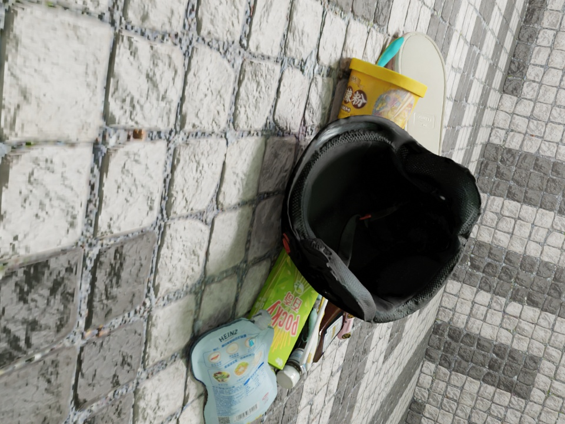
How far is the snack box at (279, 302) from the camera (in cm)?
76.4
